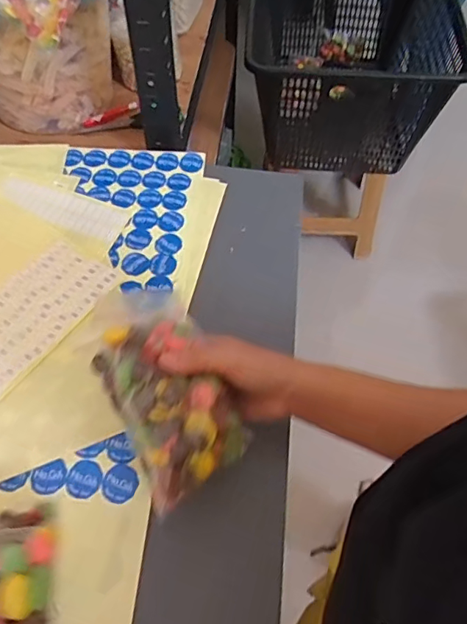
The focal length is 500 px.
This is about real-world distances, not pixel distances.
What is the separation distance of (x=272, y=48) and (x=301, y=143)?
0.465m

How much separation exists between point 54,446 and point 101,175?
0.316 m

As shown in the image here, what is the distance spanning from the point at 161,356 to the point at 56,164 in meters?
0.370

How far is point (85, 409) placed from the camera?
1.473 feet

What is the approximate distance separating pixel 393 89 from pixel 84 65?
673 millimetres

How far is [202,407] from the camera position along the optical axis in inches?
13.60

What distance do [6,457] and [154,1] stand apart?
44.6 cm

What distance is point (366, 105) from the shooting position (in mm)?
1047

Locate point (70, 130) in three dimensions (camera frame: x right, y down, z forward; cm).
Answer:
(-23.8, -26.4, 69.8)

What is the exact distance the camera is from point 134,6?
1.525ft

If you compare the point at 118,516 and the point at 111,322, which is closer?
the point at 118,516

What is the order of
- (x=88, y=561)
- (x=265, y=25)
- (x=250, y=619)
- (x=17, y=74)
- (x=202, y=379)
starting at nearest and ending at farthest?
(x=202, y=379) → (x=88, y=561) → (x=250, y=619) → (x=17, y=74) → (x=265, y=25)

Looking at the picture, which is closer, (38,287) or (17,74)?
(38,287)

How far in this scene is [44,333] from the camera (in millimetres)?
484

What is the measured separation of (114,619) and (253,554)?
0.148m

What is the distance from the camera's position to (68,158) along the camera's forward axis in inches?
23.78

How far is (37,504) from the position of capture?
0.414 m

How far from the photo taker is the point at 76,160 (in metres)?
0.602

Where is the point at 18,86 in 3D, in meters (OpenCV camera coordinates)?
(-0.279, -0.293, 0.614)

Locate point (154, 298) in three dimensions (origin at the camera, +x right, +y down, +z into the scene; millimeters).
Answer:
(-79, -16, 504)

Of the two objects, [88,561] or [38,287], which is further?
[38,287]

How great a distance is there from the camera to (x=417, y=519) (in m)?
0.250

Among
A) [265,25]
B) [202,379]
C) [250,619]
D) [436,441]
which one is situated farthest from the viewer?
[265,25]
